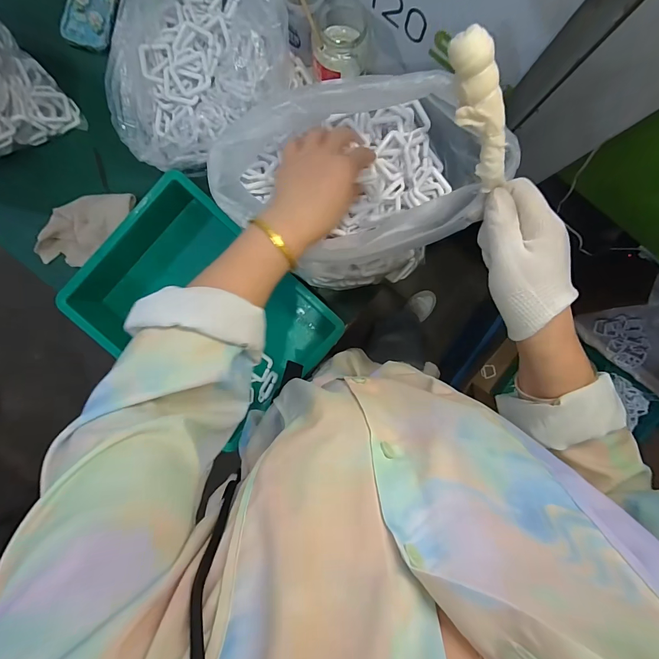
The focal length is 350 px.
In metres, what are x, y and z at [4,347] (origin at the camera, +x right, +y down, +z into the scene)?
(-1.284, 0.071, 1.370)

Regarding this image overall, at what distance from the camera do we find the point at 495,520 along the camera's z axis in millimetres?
191

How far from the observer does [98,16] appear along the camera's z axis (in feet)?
1.819

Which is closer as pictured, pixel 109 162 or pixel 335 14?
pixel 335 14

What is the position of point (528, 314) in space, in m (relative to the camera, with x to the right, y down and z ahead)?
(0.151, -0.011, 0.264)

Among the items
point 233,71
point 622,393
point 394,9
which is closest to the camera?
point 394,9

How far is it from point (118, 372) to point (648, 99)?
21.85 inches

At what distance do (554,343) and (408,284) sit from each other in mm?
1101

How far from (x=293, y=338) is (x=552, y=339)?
404 mm

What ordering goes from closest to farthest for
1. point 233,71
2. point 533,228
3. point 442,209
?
point 533,228
point 442,209
point 233,71

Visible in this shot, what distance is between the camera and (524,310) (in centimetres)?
26.4

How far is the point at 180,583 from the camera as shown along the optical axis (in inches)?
6.83

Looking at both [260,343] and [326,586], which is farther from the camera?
[260,343]

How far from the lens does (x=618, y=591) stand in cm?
16.2

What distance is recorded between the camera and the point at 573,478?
8.51 inches

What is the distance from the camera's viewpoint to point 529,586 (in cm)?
16.8

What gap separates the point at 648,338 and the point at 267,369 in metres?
1.273

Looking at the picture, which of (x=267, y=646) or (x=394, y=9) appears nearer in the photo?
(x=267, y=646)

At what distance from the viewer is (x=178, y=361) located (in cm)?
26.8

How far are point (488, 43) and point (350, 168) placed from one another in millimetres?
161

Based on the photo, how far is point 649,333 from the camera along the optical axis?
1128mm

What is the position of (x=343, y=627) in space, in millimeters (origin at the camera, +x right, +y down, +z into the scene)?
(6, 128, 149)

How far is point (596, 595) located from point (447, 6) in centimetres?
54.2
